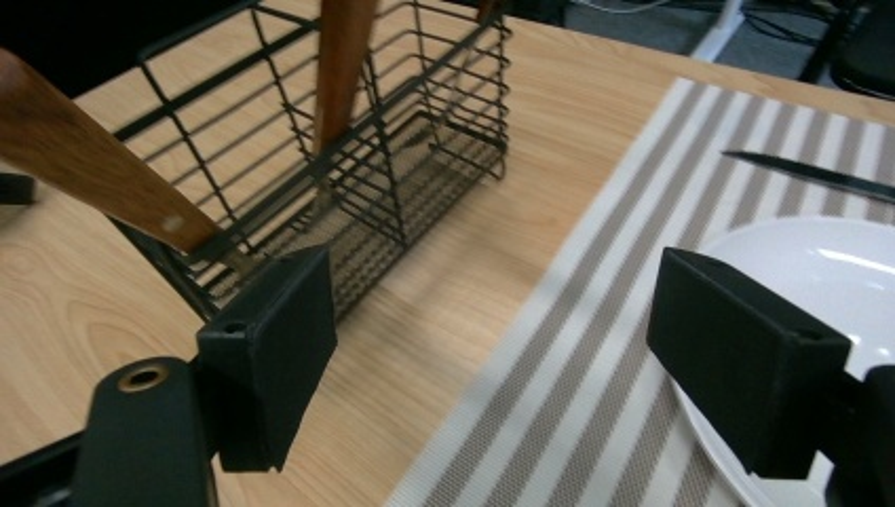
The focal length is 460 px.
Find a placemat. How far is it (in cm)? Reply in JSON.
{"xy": [564, 434], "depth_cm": 22.1}
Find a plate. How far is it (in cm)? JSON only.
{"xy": [822, 258], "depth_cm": 26.1}
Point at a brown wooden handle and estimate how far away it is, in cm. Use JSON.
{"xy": [58, 144], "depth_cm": 8.7}
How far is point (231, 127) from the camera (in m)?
0.406
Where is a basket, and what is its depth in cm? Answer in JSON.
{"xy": [423, 110], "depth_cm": 34.4}
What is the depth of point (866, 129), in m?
0.339
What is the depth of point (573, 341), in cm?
25.1
